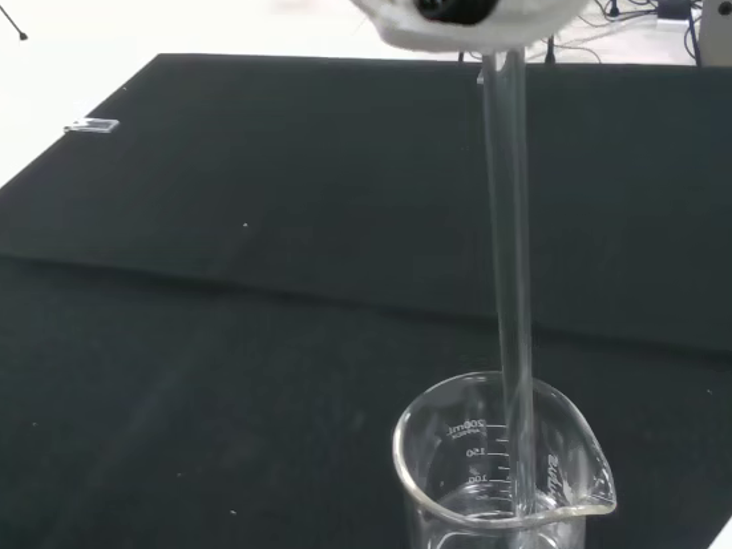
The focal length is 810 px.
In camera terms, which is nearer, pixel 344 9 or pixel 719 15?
pixel 719 15

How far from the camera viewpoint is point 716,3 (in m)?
1.96

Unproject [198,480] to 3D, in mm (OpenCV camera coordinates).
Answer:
(-83, 103, 404)

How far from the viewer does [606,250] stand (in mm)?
507

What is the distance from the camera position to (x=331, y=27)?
280.5cm

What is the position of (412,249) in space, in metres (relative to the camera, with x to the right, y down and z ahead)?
(0.031, -0.017, 0.531)

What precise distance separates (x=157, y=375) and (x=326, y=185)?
207 millimetres

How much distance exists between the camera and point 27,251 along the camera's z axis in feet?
1.91

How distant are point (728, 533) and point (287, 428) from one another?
8.38 inches

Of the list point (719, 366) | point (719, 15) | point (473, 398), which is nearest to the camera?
point (473, 398)

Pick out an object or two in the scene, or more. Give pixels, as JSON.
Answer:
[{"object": "beaker", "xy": [502, 503]}, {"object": "glass rod", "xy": [508, 265]}]

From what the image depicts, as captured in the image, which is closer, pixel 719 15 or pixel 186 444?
pixel 186 444

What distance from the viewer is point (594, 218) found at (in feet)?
1.75

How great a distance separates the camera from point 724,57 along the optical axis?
2.02m

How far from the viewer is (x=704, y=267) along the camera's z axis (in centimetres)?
48.5

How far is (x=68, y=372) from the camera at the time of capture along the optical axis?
47.7cm

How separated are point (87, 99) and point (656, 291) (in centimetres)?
243.8

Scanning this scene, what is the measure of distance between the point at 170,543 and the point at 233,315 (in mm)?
158
